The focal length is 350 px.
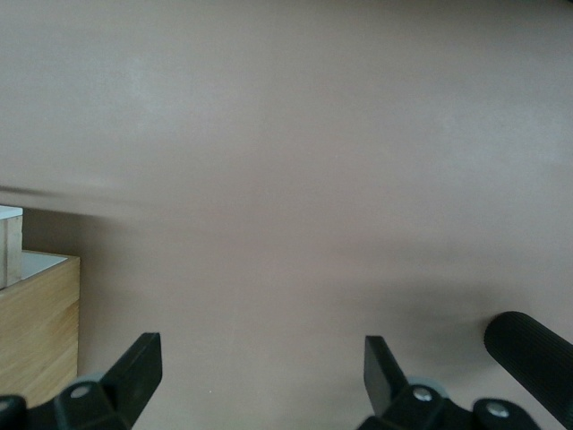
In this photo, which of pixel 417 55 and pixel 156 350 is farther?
pixel 417 55

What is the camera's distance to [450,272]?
0.579m

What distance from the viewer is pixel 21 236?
435 mm

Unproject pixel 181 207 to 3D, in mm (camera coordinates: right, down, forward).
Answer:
(-172, -14, 554)

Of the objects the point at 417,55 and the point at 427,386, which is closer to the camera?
the point at 427,386

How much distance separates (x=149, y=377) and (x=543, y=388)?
537mm

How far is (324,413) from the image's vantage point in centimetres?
62.7

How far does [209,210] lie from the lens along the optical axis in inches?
21.85

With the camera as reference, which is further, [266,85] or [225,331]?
[225,331]

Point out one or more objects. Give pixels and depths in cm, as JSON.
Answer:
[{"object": "box", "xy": [37, 332], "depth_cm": 47.6}, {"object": "black ribbed cylinder", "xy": [533, 354], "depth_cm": 49.4}]

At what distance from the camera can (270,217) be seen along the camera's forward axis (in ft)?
1.831

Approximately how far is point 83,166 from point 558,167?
29.61 inches

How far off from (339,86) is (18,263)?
50.2cm

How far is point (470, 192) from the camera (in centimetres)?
55.4

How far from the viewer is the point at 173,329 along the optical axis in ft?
1.945

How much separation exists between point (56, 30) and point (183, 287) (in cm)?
43.0

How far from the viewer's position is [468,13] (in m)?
0.504

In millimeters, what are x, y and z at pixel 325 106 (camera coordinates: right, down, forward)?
(56, -168, 527)
